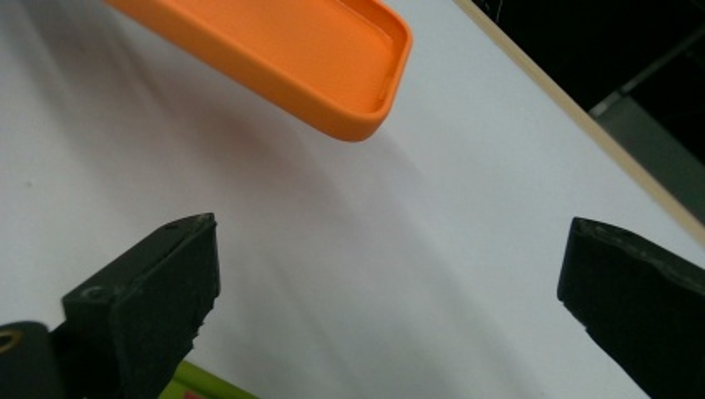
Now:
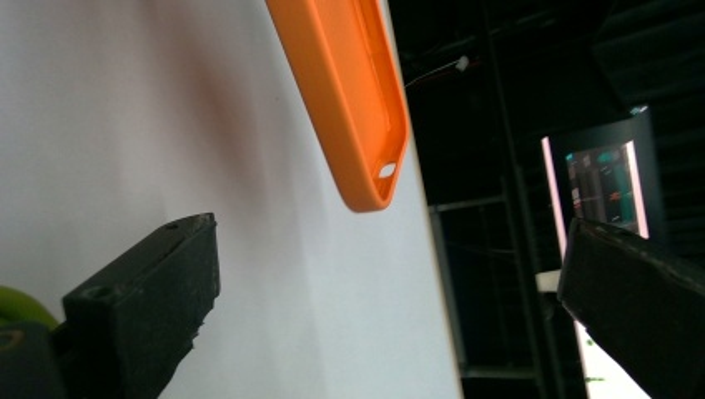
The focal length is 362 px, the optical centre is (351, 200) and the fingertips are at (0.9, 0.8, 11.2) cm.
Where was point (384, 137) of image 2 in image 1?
[389, 52]
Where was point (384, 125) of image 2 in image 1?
[383, 42]
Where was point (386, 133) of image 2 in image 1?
[390, 47]
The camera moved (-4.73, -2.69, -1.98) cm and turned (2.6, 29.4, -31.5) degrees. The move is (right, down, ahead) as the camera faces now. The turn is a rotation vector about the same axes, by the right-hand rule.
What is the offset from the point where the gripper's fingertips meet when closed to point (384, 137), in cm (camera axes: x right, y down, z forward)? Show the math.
Same point in image 1: (389, 52)
Lens distortion: small
With the camera's turn undone = (389, 52) rotated by (-2.6, -29.4, 31.5) degrees = (278, 58)
Disparity in x = 278 − 384 = -106 px
Pixels from centre = 278 − 351 = -73 px
Depth = (focal length × move right − pixels from centre × move ahead) / disparity = (362 × (-4.73) − (-73) × (-1.98)) / (-106) = (-1712.26 − 144.54) / (-106) = -1856.8 / (-106) = 17.5 cm
Right of the camera = (x − centre x) × depth / focal length = (384 − 351) × 17.5 / 362 = 1.6 cm
Down from the camera = (y − centre y) × depth / focal length = (137 − 200) × 17.5 / 362 = -3.0 cm
Offset = (right, down, depth) − fingertips = (1.6, -3.0, 17.5) − (0.9, 0.8, 11.2) = (0.7, -3.8, 6.3) cm
Between the fingers? no
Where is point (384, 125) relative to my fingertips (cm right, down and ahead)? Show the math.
Same point in image 1: (383, 42)
Lens distortion: small
With the camera's turn undone = (383, 42) rotated by (-2.6, -29.4, 31.5) degrees = (278, 46)
Disparity in x = 278 − 384 = -106 px
Pixels from centre = 278 − 351 = -73 px
Depth = (focal length × move right − pixels from centre × move ahead) / disparity = (362 × (-4.73) − (-73) × (-1.98)) / (-106) = (-1712.26 − 144.54) / (-106) = -1856.8 / (-106) = 17.5 cm
Right of the camera = (x − centre x) × depth / focal length = (384 − 351) × 17.5 / 362 = 1.6 cm
Down from the camera = (y − centre y) × depth / focal length = (125 − 200) × 17.5 / 362 = -3.6 cm
Offset = (right, down, depth) − fingertips = (1.6, -3.6, 17.5) − (0.9, 0.8, 11.2) = (0.7, -4.4, 6.3) cm
Between the fingers? no
